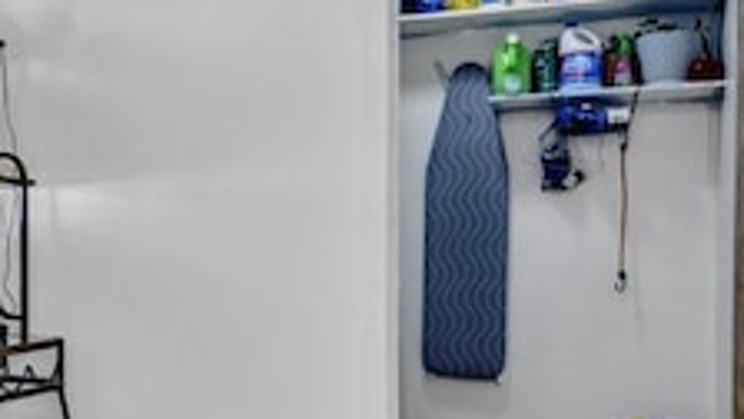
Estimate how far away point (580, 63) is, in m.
3.15
